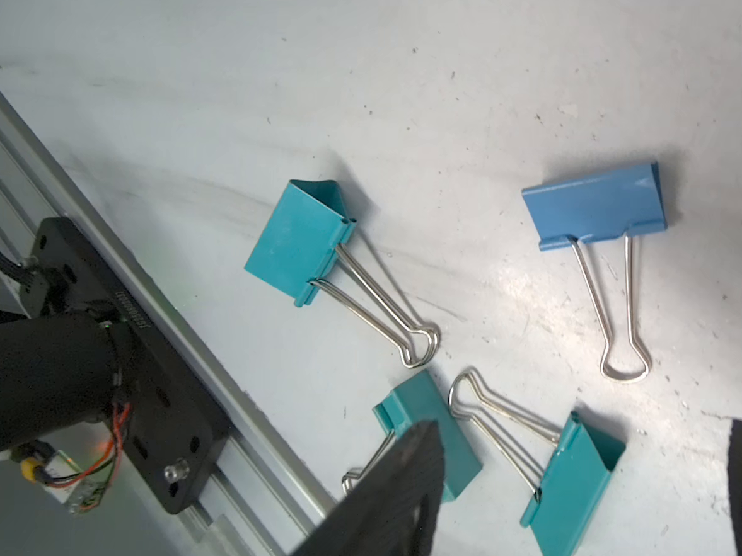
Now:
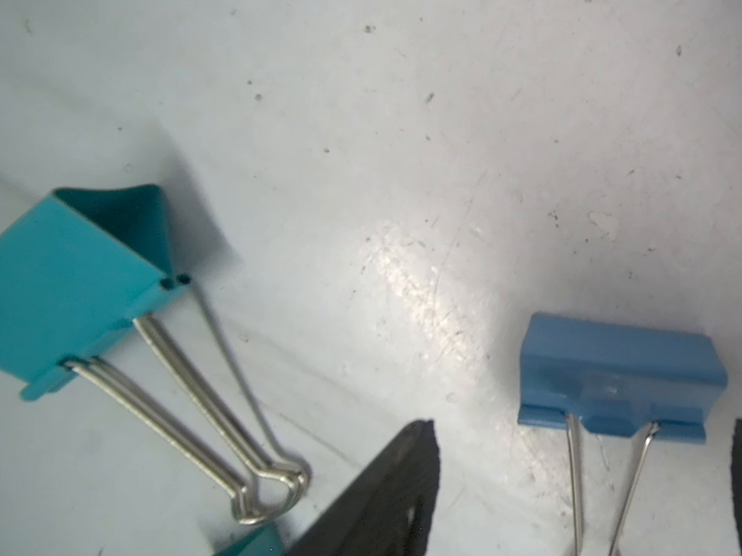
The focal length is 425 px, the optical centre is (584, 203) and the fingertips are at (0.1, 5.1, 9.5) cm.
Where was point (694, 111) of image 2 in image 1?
[605, 14]
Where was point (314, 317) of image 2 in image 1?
[422, 230]
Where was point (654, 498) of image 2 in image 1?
[655, 292]
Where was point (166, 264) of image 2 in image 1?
[342, 212]
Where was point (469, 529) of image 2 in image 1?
[537, 346]
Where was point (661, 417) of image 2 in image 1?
[633, 221]
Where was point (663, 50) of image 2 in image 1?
out of view
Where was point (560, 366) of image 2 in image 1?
[559, 212]
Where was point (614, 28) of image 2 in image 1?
out of view
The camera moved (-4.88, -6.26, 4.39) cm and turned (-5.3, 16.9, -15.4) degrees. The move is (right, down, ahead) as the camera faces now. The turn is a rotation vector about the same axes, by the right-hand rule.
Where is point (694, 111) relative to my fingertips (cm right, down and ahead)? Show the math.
Same point in image 1: (605, 14)
Lens distortion: small
With the camera's turn undone = (605, 14) rotated by (5.3, -16.9, 15.4) degrees = (536, -42)
Disparity in x = 536 - 694 = -158 px
Pixels from centre = 536 - 584 = -48 px
Depth = (focal length * move right - pixels from centre * move ahead) / disparity = (425 * (-4.88) - (-48) * 4.39) / (-158) = (-2074 - (-210.72)) / (-158) = -1863.28 / (-158) = 11.8 cm
Right of the camera: about 3.1 cm
Down from the camera: about -2.4 cm
From the fingertips = (right, down, depth) - fingertips = (3.1, -2.4, 11.8) - (0.1, 5.1, 9.5) = (3.0, -7.5, 2.3) cm
Between the fingers? no
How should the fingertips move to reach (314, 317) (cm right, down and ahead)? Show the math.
Same point in image 1: (422, 230)
Lens distortion: small
With the camera's turn undone = (422, 230) rotated by (5.3, -16.9, 15.4) degrees = (259, 121)
Disparity in y = 121 - 317 = -196 px
Pixels from centre = 121 - 203 = -82 px
Depth = (focal length * move down - pixels from centre * move ahead) / disparity = (425 * (-6.26) - (-82) * 4.39) / (-196) = (-2660.5 - (-359.98)) / (-196) = -2300.52 / (-196) = 11.7 cm
Right of the camera: about -7.4 cm
Down from the camera: about 2.9 cm
From the fingertips = (right, down, depth) - fingertips = (-7.4, 2.9, 11.7) - (0.1, 5.1, 9.5) = (-7.5, -2.2, 2.2) cm
Between the fingers? no
